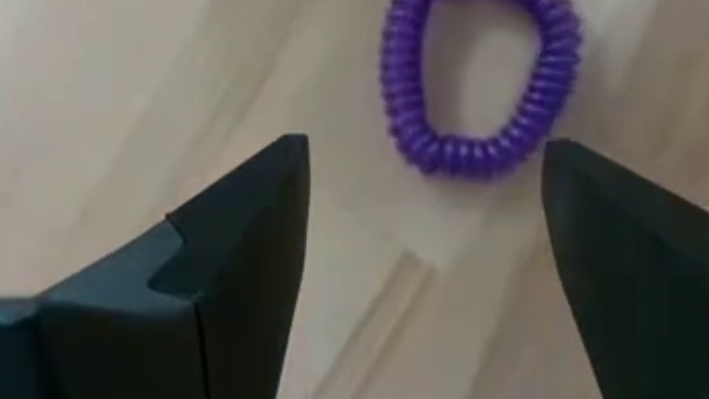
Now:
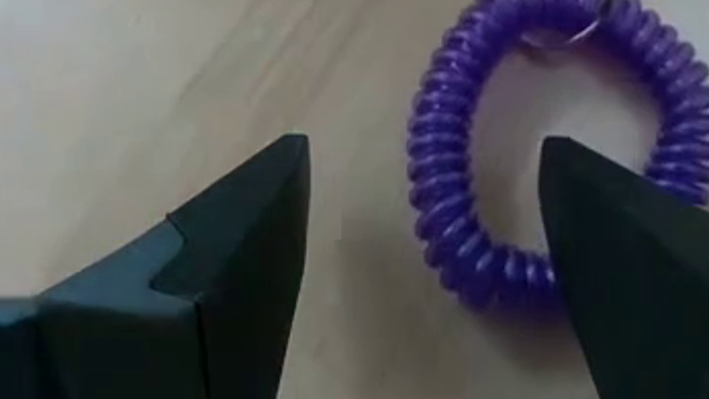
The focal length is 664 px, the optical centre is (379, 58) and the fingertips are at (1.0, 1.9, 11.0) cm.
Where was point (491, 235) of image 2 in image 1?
[437, 130]
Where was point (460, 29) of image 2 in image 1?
out of view
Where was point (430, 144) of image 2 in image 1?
[395, 78]
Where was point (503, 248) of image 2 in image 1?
[445, 138]
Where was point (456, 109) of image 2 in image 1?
[408, 51]
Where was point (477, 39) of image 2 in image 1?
out of view
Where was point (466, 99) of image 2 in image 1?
[414, 42]
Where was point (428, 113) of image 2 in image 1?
[390, 56]
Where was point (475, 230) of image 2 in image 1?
[426, 131]
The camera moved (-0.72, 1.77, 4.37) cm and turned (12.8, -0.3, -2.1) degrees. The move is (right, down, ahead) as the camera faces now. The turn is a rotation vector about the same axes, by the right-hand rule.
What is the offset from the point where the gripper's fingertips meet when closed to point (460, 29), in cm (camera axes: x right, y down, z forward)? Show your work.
Same point in image 1: out of view, so can't triangulate
Depth ≈ 10.9 cm
Right of the camera = (x - centre x) × depth / focal length = (460 - 379) × 10.9 / 664 = 1.3 cm
Down from the camera = (y - centre y) × depth / focal length = (29 - 58) × 10.9 / 664 = -0.5 cm
Offset = (right, down, depth) - fingertips = (1.3, -0.5, 10.9) - (1.0, 1.9, 11.0) = (0.3, -2.4, -0.1) cm
Would closing now pinch that exact spot? no
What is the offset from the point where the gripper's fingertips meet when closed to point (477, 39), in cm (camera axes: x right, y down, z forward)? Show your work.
Same point in image 1: out of view, so can't triangulate
Depth ≈ 10.8 cm
Right of the camera = (x - centre x) × depth / focal length = (477 - 379) × 10.8 / 664 = 1.6 cm
Down from the camera = (y - centre y) × depth / focal length = (39 - 58) × 10.8 / 664 = -0.3 cm
Offset = (right, down, depth) - fingertips = (1.6, -0.3, 10.8) - (1.0, 1.9, 11.0) = (0.6, -2.2, -0.2) cm
Would closing now pinch that exact spot? no
